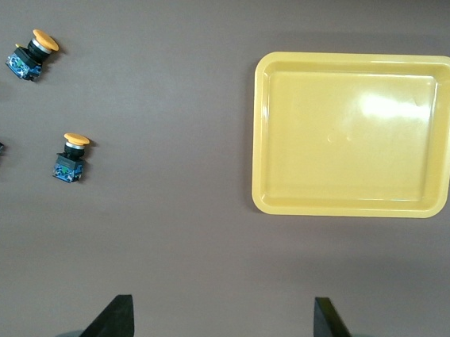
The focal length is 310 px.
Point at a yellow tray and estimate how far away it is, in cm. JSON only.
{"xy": [353, 135], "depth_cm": 53.2}
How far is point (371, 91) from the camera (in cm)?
51.9
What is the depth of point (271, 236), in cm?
56.5
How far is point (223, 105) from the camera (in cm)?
52.7
